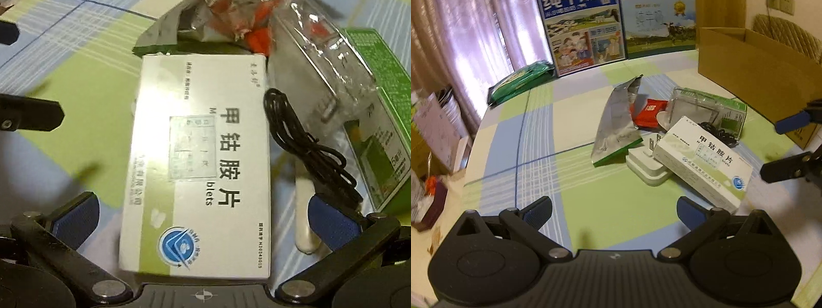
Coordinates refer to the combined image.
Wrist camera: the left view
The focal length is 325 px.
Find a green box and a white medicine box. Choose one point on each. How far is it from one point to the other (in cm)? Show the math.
Green box: at (403, 113), depth ≈ 14.3 cm
White medicine box: at (199, 156), depth ≈ 15.5 cm
Offset in the image plane ≈ 10.6 cm
Depth offset = 15.5 − 14.3 = 1.2 cm
Distance = √(offset in the image plane² + depth offset²) = √(10.6² + 1.2²) = 10.7 cm
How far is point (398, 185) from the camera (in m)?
0.140
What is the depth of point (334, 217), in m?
0.108
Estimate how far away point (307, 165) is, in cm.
16.7
